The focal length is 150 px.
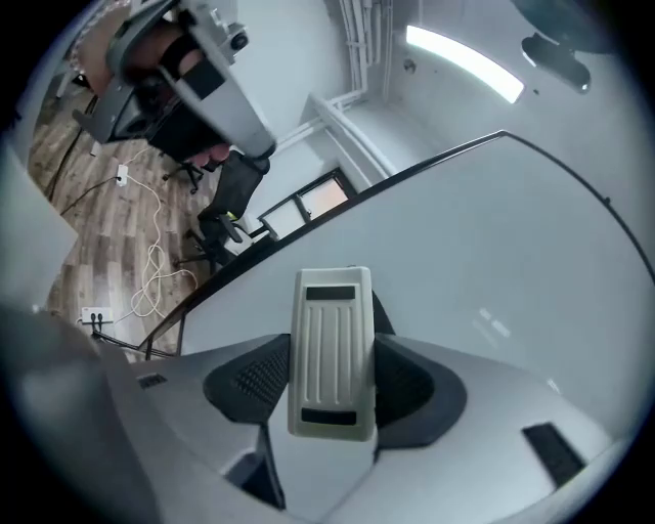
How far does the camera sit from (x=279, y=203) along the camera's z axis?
7.643 feet

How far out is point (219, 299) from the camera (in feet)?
0.843

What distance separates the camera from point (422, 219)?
0.168 metres

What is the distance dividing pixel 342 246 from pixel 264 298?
13.3 centimetres

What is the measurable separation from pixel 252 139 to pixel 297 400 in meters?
0.174

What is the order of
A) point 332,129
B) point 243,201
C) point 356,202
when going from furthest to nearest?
point 332,129
point 243,201
point 356,202

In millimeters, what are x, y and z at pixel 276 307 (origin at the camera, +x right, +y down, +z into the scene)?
(-70, 61, 193)

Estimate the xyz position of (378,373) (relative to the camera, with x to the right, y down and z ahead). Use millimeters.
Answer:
(28, 66, 77)

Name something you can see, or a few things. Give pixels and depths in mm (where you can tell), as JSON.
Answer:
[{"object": "eraser", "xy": [330, 337], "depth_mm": 88}, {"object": "whiteboard", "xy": [491, 255]}]

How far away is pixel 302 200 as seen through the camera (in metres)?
2.352

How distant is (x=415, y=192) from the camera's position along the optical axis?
0.192 metres

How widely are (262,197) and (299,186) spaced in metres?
0.616

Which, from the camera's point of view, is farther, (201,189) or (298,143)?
(298,143)

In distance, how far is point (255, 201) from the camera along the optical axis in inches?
89.38

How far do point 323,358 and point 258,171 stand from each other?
4.948ft

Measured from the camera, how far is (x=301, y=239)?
0.792 feet

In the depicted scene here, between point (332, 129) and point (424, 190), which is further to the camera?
point (332, 129)

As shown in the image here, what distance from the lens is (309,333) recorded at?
0.294 feet
